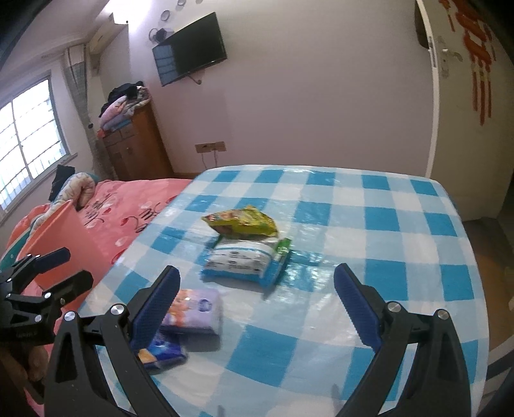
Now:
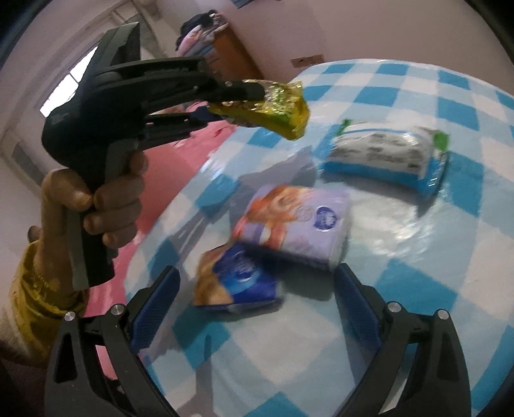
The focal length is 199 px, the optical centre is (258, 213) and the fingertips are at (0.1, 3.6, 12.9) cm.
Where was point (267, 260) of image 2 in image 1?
[172, 334]
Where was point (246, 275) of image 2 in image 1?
[161, 343]
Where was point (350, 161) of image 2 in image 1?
[218, 269]
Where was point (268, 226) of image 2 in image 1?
[173, 313]
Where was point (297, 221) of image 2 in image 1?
[189, 309]
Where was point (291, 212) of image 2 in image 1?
[185, 304]
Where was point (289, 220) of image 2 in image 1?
[184, 309]
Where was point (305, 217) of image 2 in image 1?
[193, 306]
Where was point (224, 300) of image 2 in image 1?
[150, 360]
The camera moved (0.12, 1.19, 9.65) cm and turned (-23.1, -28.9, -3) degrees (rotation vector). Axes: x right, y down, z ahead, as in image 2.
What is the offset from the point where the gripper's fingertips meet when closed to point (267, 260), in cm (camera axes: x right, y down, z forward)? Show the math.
Match in image 1: (172, 334)
Lens distortion: too large to triangulate
Estimated depth: about 13.9 cm
Right of the camera = (x - centre x) * depth / focal length = (267 - 258) * 13.9 / 199 = 0.6 cm
Down from the camera = (y - centre y) * depth / focal length = (260 - 213) * 13.9 / 199 = 3.3 cm
Offset = (right, down, depth) - fingertips = (0.6, 3.3, 13.9) - (0.1, 3.6, 12.9) = (0.5, -0.3, 1.0) cm
Would closing now pinch that exact spot? maybe
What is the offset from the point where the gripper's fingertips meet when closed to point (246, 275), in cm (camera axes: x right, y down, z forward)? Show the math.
Match in image 1: (161, 343)
Lens distortion: too large to triangulate
Estimated depth: about 13.6 cm
Right of the camera: about -0.9 cm
Down from the camera: about 4.4 cm
Offset = (right, down, depth) - fingertips = (-0.9, 4.4, 13.6) - (0.1, 3.6, 12.9) = (-1.0, 0.8, 0.7) cm
Would closing now pinch that exact spot? yes
